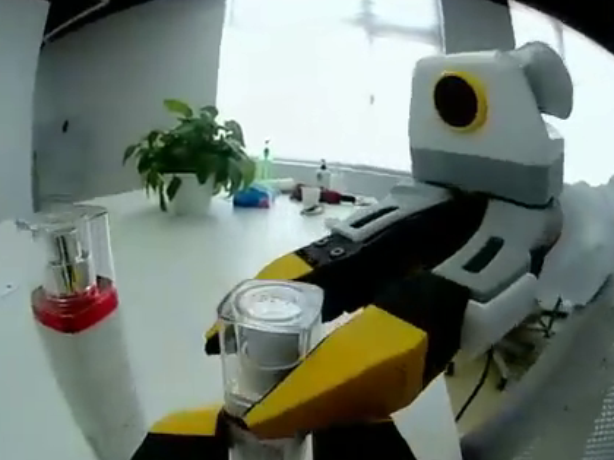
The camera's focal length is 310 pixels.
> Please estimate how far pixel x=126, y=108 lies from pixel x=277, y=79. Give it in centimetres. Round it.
144 cm
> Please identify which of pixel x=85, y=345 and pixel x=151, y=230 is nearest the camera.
Pixel x=85, y=345
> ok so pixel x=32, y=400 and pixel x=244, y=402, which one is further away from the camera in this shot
Pixel x=32, y=400
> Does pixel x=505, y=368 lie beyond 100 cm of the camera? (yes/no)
Yes
